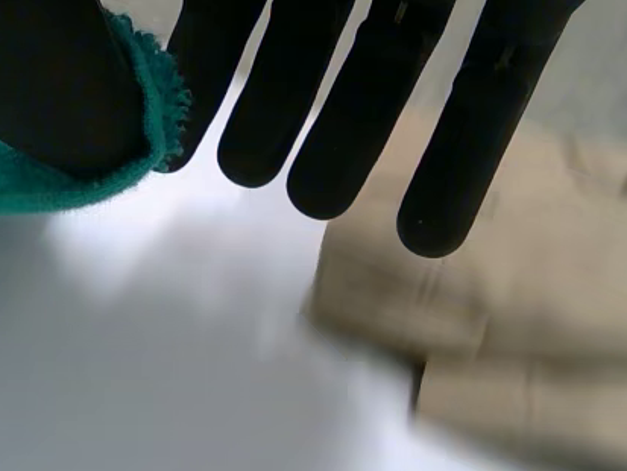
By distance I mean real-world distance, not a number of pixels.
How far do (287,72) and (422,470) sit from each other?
0.386ft

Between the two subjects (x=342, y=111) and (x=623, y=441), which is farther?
(x=623, y=441)

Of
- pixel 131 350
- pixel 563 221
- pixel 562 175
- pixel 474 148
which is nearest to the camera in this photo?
pixel 474 148

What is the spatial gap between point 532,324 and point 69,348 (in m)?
0.130

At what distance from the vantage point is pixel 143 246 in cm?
21.3

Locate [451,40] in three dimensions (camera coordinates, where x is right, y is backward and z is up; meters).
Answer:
(0.122, -0.551, 0.175)

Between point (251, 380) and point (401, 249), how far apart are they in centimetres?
6.1

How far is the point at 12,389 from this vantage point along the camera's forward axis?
5.46 inches

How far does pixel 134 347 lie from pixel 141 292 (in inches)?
1.06

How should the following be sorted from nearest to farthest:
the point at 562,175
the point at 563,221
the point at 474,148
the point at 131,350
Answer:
the point at 474,148
the point at 131,350
the point at 563,221
the point at 562,175

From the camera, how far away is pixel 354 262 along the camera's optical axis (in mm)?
190

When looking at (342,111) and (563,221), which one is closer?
(342,111)

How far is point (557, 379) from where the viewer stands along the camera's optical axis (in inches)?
7.21

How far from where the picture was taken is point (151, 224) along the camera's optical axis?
0.745ft

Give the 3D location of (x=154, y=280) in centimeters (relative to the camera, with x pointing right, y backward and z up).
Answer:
(-5.4, -19.9, -1.5)

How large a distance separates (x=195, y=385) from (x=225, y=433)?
0.017m

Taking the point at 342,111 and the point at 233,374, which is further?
the point at 233,374

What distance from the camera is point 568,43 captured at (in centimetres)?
54.8

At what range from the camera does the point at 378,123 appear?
0.424ft

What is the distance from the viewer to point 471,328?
18.4cm

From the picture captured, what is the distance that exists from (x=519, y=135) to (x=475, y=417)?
19.1 centimetres

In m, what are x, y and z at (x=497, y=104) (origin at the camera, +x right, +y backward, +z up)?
(0.035, -0.121, 0.026)

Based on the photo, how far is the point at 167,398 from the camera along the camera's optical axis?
0.516 feet
